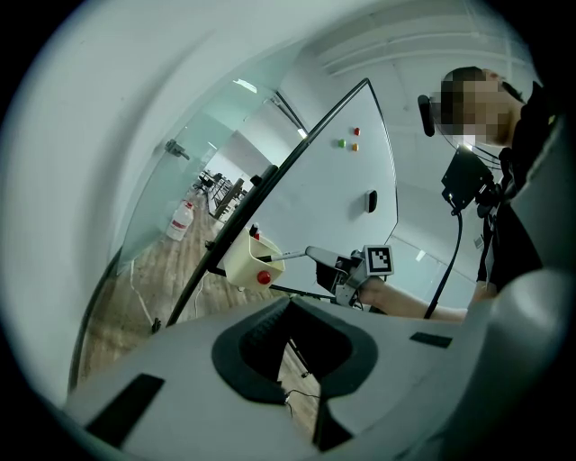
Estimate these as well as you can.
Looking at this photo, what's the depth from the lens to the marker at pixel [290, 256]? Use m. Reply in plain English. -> Approximately 0.317 m.
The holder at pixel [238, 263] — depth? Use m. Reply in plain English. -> About 0.271 m from the camera.
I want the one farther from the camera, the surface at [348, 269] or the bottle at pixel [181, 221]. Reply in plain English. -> The bottle at pixel [181, 221] is deeper.
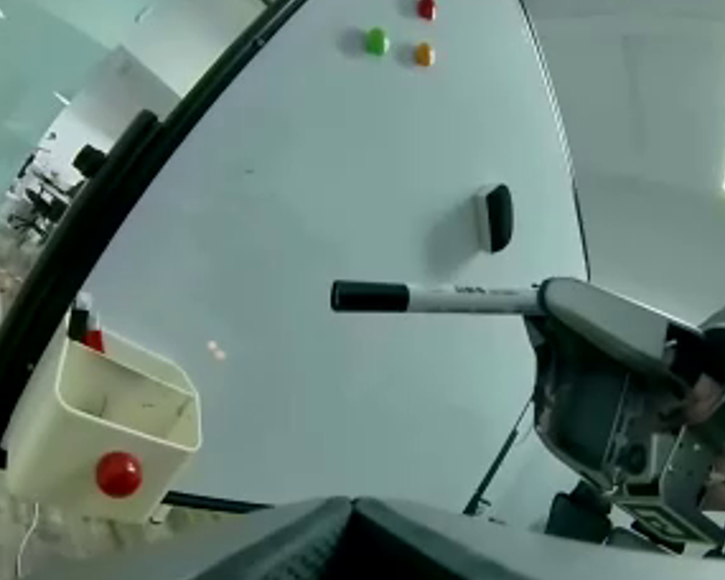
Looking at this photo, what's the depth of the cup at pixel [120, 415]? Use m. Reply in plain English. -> Approximately 0.259 m.
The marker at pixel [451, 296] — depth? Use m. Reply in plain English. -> About 0.200 m from the camera.
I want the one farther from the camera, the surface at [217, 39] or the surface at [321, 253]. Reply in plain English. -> The surface at [217, 39] is deeper.
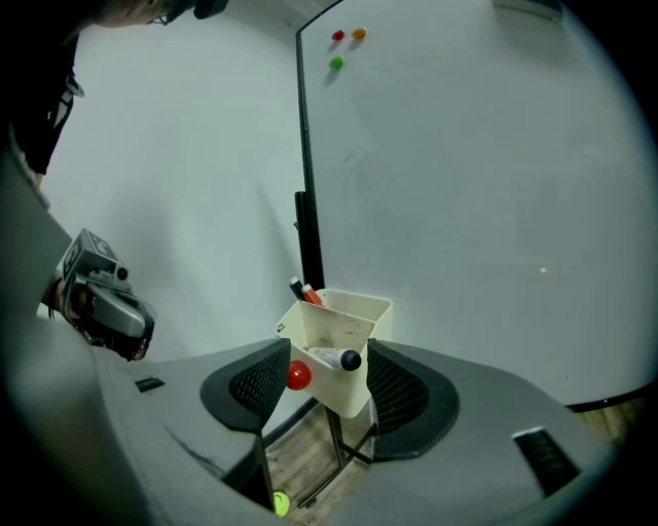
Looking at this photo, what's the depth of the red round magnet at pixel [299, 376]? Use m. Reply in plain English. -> Approximately 0.128 m.
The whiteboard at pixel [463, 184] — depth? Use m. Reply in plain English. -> About 0.110 m from the camera.
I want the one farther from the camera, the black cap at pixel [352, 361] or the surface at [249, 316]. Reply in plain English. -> The surface at [249, 316] is deeper.
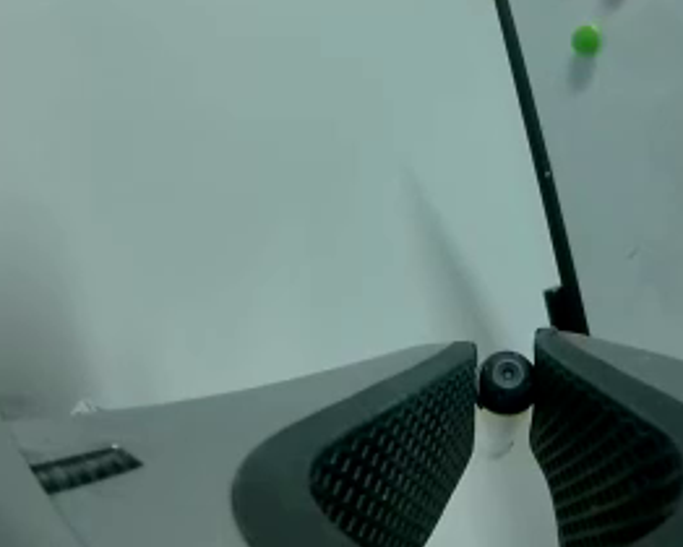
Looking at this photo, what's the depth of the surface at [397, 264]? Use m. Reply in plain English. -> Approximately 0.788 m.
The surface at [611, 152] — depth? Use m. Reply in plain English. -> About 0.266 m from the camera.
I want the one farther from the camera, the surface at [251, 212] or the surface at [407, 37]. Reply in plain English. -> The surface at [407, 37] is deeper.
